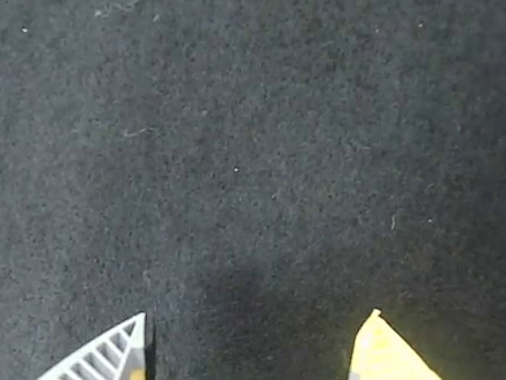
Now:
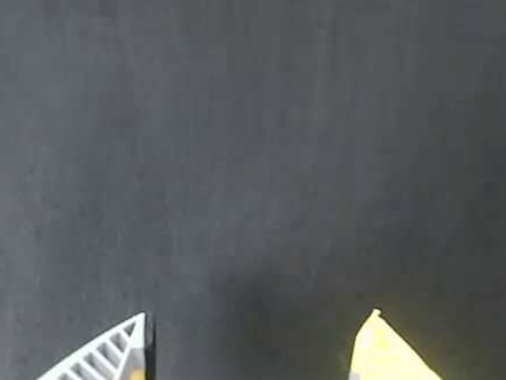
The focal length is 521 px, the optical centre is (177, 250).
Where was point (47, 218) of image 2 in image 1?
[89, 162]
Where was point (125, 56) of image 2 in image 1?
out of view
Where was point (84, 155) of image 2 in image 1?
[130, 92]
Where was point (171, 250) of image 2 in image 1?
[224, 200]
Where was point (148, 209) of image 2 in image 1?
[200, 154]
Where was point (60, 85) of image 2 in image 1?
[105, 12]
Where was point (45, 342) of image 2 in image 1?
[85, 296]
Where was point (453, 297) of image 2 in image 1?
out of view
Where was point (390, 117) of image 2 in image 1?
[480, 53]
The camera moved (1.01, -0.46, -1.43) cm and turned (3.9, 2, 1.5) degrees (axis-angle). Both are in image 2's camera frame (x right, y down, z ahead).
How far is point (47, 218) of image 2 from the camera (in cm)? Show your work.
In image 1: (89, 162)
Lens distortion: small
With the camera's turn undone = (89, 162) rotated by (-3.9, -2, -1.5) degrees = (69, 200)
Parallax in x = 69 - 47 = 22 px
Pixels from centre = 69 - 177 = -108 px
Depth = (focal length * move right - pixels from centre * move ahead) / parallax = (521 * 1.01 - (-108) * (-1.43)) / 22 = (526.21 - 154.44) / 22 = 371.77 / 22 = 16.9 cm
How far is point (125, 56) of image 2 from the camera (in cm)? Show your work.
In image 1: out of view, so can't triangulate
Estimated depth: about 17.0 cm
